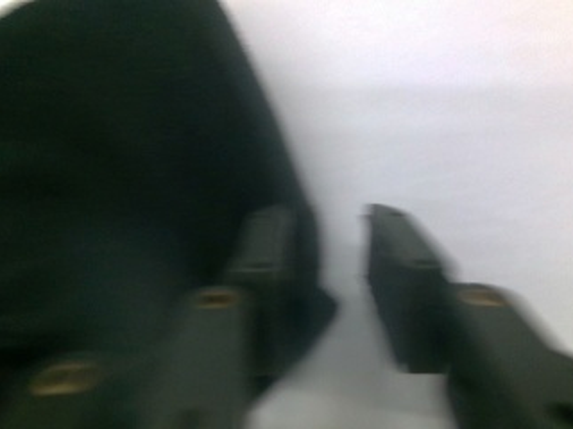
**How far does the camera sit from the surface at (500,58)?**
Around 148 millimeters.

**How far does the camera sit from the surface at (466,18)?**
Around 161 millimeters.

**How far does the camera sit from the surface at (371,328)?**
Around 97 millimeters.

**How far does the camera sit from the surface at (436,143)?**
Around 135 millimeters.

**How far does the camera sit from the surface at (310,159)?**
Around 135 millimeters.

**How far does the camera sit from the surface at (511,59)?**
Around 147 millimeters.

